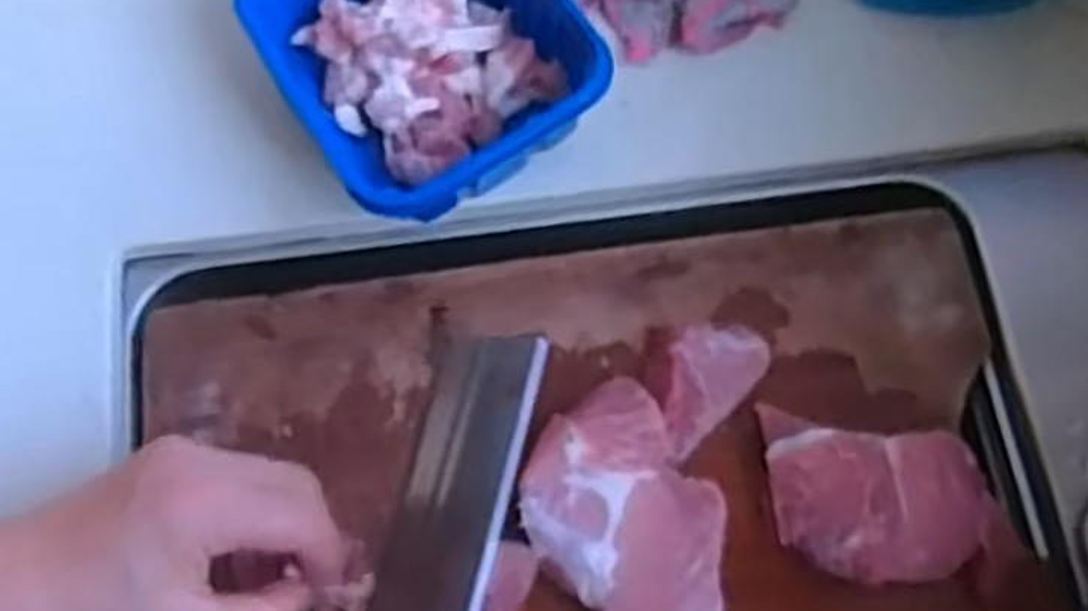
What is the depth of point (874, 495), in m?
0.48
